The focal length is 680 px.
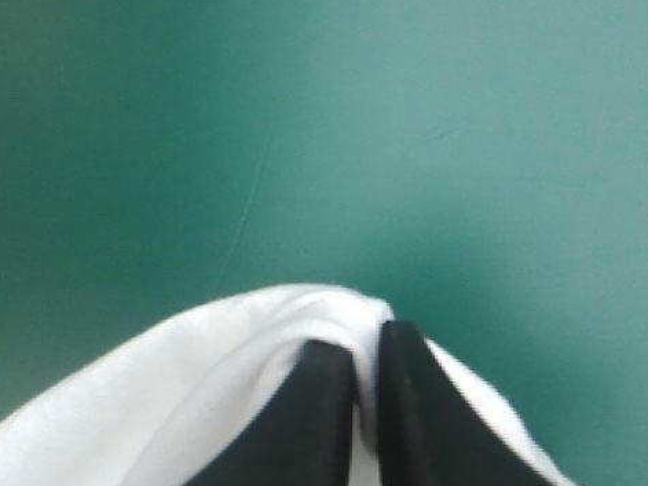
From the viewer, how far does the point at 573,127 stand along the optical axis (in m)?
0.178

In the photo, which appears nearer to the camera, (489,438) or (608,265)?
(489,438)

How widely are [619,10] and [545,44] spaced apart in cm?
2.2

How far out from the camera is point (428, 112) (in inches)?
7.31

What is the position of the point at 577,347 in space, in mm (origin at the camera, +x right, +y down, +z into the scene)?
(65, 27, 175)

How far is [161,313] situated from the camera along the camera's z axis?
196mm

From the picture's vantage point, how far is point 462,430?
0.278 feet

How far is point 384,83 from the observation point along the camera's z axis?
0.618 feet

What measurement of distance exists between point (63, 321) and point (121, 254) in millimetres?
25

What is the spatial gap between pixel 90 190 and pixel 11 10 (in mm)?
63

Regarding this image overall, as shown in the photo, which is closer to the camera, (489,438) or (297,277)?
(489,438)

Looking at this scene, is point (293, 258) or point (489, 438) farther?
point (293, 258)

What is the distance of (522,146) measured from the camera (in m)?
0.180

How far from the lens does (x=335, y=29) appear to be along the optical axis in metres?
0.192

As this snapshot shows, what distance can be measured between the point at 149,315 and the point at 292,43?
88 mm

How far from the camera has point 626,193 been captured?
0.175 metres

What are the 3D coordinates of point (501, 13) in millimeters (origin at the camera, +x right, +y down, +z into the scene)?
(49, -64, 183)

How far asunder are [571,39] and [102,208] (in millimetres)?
141

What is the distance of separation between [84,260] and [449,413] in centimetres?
14.2

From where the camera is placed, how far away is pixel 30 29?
0.210 meters

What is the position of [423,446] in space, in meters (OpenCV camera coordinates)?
(0.012, 0.024, 0.081)
